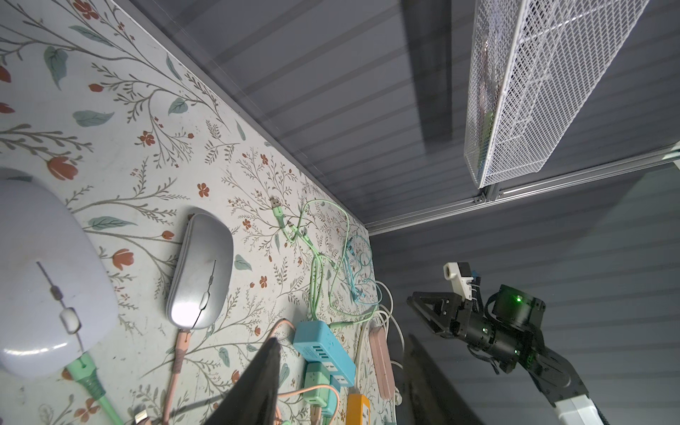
Of the two, the spot at pixel (85, 397) and the spot at pixel (333, 219), the one nearest the camera is the spot at pixel (85, 397).
Between the spot at pixel (145, 268) and the spot at pixel (506, 190), the one lying at greater depth is the spot at pixel (506, 190).
The distance from the camera to the spot at pixel (561, 105) comes out to 33 cm.
From the lens, the spot at pixel (462, 76) is about 41 cm away.
Looking through the camera, the spot at pixel (130, 349) is about 19 cm away.
The spot at pixel (561, 105) and the spot at pixel (462, 76) are 15 cm apart.
